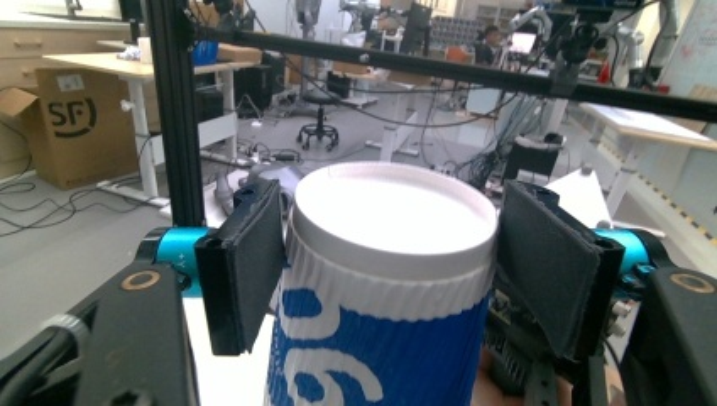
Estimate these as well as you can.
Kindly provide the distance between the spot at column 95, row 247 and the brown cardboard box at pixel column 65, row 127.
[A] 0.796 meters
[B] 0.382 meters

[A] 0.796 meters

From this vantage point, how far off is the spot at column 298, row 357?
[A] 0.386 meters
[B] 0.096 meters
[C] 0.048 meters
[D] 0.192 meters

[B] 0.096 meters

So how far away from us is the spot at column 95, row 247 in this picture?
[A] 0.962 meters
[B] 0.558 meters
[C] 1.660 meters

[C] 1.660 meters

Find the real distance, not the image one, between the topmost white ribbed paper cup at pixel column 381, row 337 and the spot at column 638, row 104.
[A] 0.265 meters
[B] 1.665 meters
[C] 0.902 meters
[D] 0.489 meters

[C] 0.902 meters

